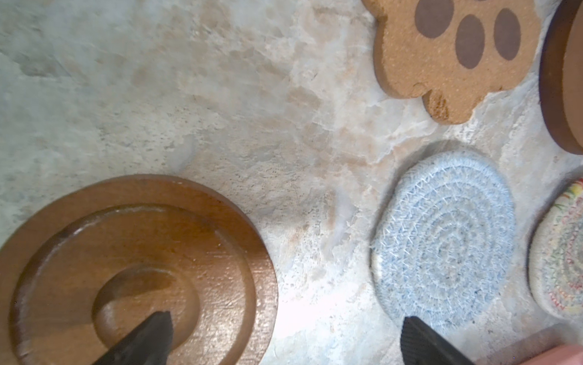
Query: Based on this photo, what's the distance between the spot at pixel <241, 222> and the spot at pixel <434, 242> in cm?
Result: 11.4 cm
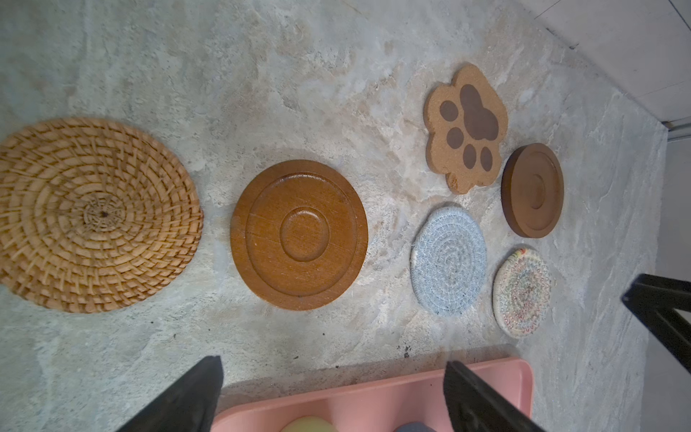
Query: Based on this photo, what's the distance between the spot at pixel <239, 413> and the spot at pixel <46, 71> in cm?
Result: 22.8 cm
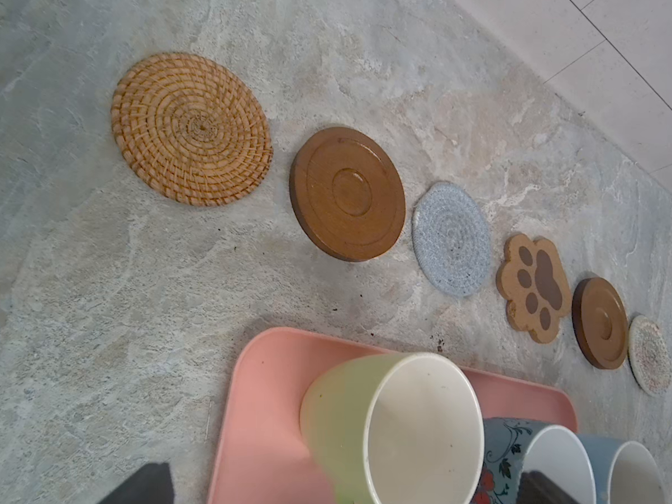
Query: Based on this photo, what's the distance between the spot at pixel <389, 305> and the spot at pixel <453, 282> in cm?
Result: 7.8 cm
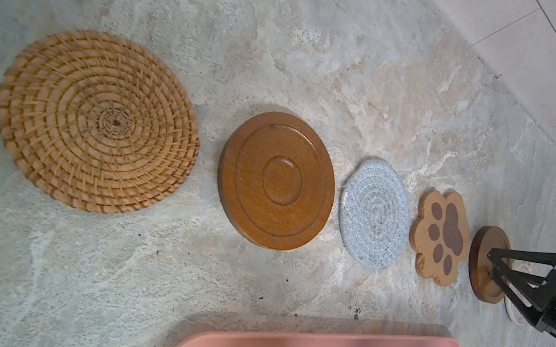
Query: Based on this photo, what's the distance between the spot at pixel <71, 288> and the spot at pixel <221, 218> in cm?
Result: 10.1 cm
